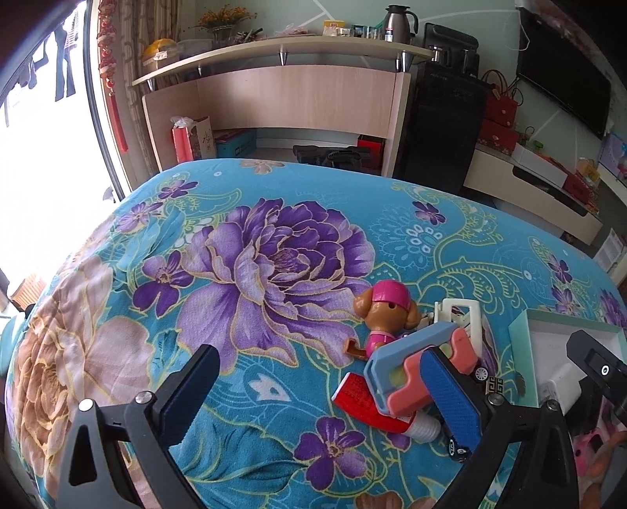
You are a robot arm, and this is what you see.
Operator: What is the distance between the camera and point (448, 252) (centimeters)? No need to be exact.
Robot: 24 cm
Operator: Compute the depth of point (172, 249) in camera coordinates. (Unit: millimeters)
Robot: 223 mm
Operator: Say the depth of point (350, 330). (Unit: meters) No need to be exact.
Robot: 0.18 m
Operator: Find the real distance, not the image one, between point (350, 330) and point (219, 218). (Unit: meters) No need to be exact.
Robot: 0.20 m
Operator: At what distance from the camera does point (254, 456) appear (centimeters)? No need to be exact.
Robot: 11 cm
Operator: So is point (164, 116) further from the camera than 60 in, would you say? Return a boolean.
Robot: false
